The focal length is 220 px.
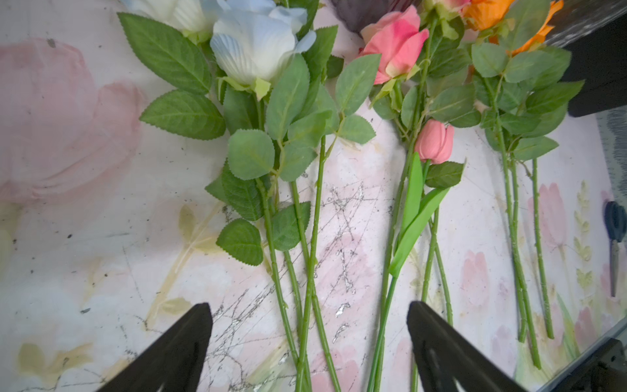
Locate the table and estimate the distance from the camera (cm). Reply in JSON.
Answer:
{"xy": [85, 237], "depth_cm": 15.4}

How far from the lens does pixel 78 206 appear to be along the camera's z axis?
0.506 feet

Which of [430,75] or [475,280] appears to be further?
[475,280]

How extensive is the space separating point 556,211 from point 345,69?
1.450 ft

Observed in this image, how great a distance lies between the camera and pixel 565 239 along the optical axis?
0.372 m

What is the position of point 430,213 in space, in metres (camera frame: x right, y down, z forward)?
(0.131, 0.022, 0.238)

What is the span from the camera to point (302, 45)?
155 millimetres

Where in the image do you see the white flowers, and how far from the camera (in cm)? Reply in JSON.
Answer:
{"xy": [258, 44], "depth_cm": 13.7}

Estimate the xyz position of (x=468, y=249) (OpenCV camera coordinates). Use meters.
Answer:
(0.207, 0.072, 0.288)

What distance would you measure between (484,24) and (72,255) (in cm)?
45.2

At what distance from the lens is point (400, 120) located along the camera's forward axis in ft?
0.837

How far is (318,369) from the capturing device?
0.203 meters

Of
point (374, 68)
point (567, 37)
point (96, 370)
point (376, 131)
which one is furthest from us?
point (567, 37)

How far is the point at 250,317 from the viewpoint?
18.7 cm

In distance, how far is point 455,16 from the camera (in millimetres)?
238

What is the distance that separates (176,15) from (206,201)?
0.410ft

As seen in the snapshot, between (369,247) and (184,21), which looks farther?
(369,247)

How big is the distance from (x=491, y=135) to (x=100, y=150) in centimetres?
45.6

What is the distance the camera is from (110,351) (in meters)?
0.152
